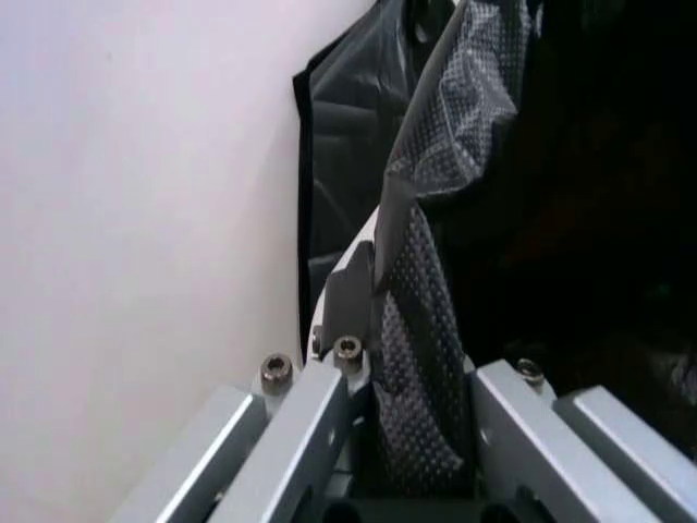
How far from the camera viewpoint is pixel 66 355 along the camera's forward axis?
0.333 meters

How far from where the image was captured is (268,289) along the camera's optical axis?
0.413m

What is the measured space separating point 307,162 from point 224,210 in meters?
0.097

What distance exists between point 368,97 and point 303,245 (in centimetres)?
14.3

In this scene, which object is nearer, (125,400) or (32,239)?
(32,239)

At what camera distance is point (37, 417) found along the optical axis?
332 mm

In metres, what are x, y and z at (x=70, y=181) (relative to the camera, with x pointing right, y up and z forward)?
(-0.244, 0.057, 0.311)

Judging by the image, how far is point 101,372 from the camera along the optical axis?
349 mm

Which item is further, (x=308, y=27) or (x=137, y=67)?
(x=308, y=27)

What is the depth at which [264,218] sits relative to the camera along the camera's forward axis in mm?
396

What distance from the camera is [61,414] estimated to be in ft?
1.116

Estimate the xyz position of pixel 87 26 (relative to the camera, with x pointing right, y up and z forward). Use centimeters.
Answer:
(-21.9, 15.3, 29.8)

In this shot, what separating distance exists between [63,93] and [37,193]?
0.069 m

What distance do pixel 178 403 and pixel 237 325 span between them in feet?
0.295

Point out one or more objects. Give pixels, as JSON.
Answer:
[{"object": "garbage bag", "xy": [418, 217]}]

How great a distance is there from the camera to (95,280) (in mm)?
333

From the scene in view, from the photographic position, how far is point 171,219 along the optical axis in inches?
13.93
